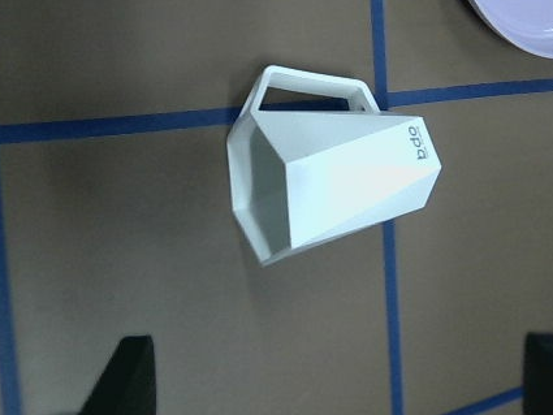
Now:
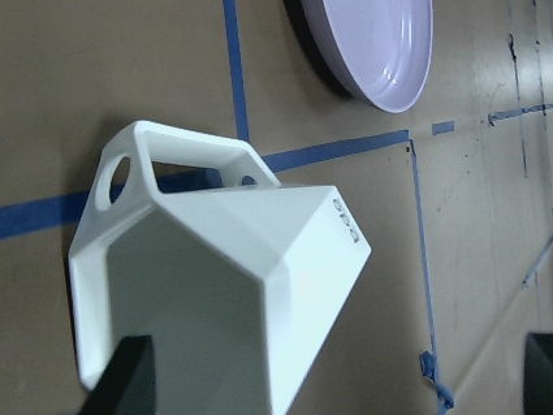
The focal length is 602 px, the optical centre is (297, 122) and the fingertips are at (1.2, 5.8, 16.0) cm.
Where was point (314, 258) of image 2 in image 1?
[353, 160]
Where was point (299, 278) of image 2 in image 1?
[330, 168]
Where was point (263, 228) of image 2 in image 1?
[317, 135]
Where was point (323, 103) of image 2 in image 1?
[482, 49]
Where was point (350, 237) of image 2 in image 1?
[415, 154]
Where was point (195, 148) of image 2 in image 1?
[317, 84]
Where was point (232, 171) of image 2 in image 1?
[354, 100]
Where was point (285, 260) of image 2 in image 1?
[316, 156]
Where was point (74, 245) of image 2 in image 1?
[230, 136]
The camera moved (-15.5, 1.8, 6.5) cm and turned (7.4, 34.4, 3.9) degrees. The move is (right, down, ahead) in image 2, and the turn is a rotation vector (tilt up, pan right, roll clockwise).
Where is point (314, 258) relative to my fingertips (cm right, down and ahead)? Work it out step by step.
In image 1: (353, 160)
Lens distortion: small
With the camera's turn undone = (353, 160) rotated by (-7.4, -34.4, -3.9) degrees = (-35, 262)
Disparity in x = -35 - 314 = -349 px
Pixels from centre = -35 - 297 = -332 px
Depth = (focal length * move right - pixels from centre * move ahead) / disparity = (602 * (-15.5) - (-332) * 6.5) / (-349) = (-9331 - (-2158)) / (-349) = -7173 / (-349) = 20.6 cm
Right of the camera = (x - centre x) * depth / focal length = (314 - 297) * 20.6 / 602 = 0.6 cm
Down from the camera = (y - centre y) * depth / focal length = (258 - 122) * 20.6 / 602 = 4.7 cm
From the fingertips = (right, down, depth) - fingertips = (0.6, 4.7, 20.6) - (1.2, 5.8, 16.0) = (-0.6, -1.1, 4.6) cm
Is that point where the fingertips would close? no
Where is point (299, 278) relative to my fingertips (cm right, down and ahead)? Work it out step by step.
In image 1: (330, 168)
Lens distortion: small
With the camera's turn undone = (330, 168) rotated by (-7.4, -34.4, -3.9) degrees = (-65, 276)
Disparity in x = -65 - 299 = -364 px
Pixels from centre = -65 - 297 = -362 px
Depth = (focal length * move right - pixels from centre * move ahead) / disparity = (602 * (-15.5) - (-362) * 6.5) / (-364) = (-9331 - (-2353)) / (-364) = -6978 / (-364) = 19.2 cm
Right of the camera = (x - centre x) * depth / focal length = (299 - 297) * 19.2 / 602 = 0.1 cm
Down from the camera = (y - centre y) * depth / focal length = (278 - 122) * 19.2 / 602 = 5.0 cm
From the fingertips = (right, down, depth) - fingertips = (0.1, 5.0, 19.2) - (1.2, 5.8, 16.0) = (-1.1, -0.8, 3.2) cm
Is that point where the fingertips would close? no
